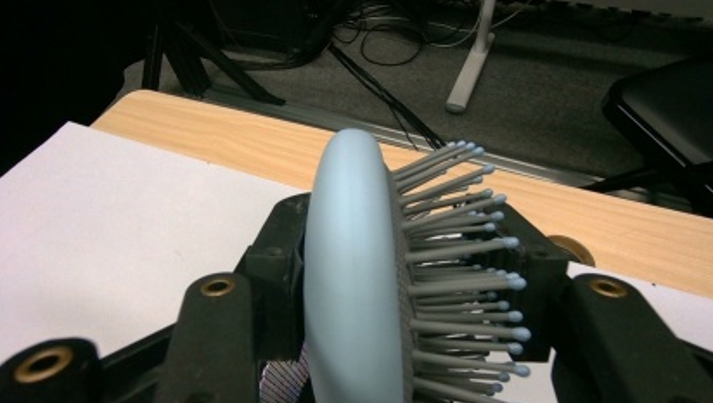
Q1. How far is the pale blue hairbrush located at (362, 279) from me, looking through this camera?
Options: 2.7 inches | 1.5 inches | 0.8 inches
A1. 2.7 inches

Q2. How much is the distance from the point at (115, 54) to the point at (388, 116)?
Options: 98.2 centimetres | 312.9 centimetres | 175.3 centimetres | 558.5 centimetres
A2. 98.2 centimetres

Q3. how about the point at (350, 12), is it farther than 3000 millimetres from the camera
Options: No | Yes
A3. No

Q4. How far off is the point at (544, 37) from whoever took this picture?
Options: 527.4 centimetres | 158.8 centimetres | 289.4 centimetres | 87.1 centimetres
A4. 158.8 centimetres

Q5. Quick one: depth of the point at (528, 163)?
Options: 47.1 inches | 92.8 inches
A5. 47.1 inches

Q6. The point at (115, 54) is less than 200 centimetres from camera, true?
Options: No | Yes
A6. Yes

